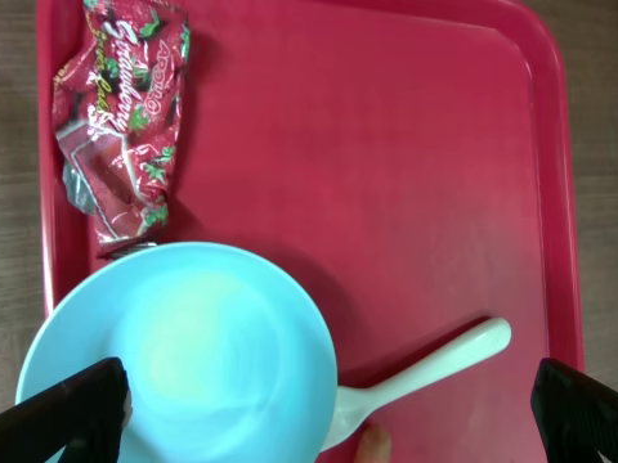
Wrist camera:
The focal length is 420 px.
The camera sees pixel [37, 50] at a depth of 185 mm.
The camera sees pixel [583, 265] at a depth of 287 mm.
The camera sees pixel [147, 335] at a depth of 205 mm.
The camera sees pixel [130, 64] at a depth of 198 mm.
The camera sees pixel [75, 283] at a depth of 196 mm.
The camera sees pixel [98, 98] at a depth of 194 mm.
